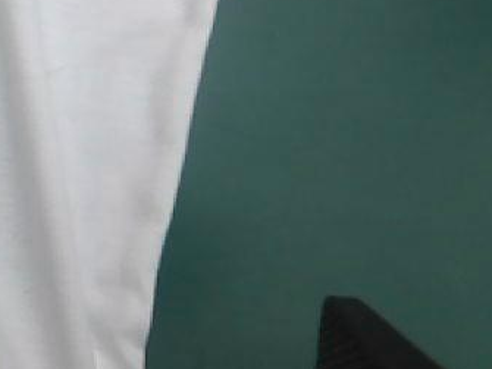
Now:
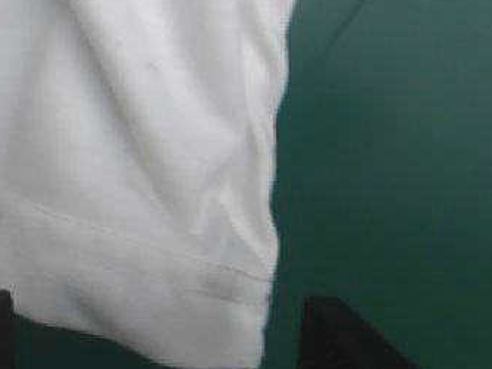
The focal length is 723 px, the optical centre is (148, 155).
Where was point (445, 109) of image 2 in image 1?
out of view
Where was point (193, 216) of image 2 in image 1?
out of view
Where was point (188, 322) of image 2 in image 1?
out of view
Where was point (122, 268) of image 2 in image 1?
out of view
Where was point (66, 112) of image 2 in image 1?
out of view
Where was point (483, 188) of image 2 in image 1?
out of view
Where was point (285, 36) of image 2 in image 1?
out of view
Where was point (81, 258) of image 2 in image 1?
out of view
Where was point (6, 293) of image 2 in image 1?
on the gripper
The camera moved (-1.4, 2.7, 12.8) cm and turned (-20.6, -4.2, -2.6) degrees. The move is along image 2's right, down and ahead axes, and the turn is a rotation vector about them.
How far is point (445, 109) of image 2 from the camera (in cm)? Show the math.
In image 1: out of view, so can't triangulate
Estimated depth ≈ 15.3 cm
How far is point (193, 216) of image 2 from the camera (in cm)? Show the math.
In image 1: out of view, so can't triangulate
Estimated depth ≈ 15.4 cm
